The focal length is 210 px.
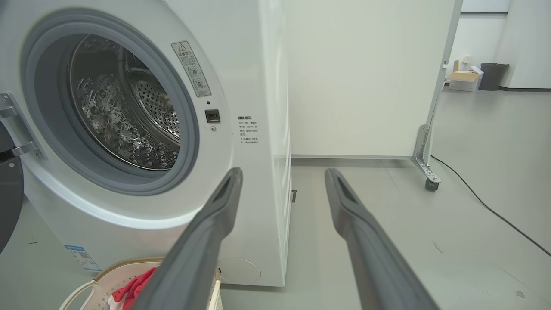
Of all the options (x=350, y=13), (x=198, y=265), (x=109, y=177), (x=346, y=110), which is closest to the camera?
(x=198, y=265)

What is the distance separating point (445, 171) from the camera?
98.1 cm

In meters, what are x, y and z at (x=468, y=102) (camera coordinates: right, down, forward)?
(1.968, -0.708, 2.052)

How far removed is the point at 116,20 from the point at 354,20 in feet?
2.474

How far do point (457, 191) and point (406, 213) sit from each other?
29.4 centimetres

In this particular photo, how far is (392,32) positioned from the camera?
0.736 meters

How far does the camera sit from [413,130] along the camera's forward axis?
35.53 inches

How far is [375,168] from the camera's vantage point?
1.050 m

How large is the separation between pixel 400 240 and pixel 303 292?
361mm

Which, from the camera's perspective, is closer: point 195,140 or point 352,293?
point 195,140

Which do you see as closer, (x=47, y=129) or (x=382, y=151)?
(x=47, y=129)

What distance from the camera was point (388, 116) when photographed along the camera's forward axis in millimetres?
887

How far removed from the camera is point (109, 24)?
28.8cm

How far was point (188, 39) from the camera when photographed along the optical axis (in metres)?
0.289

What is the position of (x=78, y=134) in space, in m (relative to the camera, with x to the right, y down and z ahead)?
(-0.437, -0.084, 0.452)

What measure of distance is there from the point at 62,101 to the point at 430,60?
3.649 feet

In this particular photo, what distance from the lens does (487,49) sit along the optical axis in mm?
2592

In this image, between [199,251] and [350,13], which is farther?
[350,13]

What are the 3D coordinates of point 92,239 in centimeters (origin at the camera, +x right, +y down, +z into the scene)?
(-45.3, 16.7, 50.5)

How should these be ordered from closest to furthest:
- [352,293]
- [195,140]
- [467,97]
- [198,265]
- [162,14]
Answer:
[198,265], [162,14], [195,140], [352,293], [467,97]

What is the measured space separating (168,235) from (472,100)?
295.7cm

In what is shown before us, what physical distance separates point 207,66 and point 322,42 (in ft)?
2.133

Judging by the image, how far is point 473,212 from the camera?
735mm
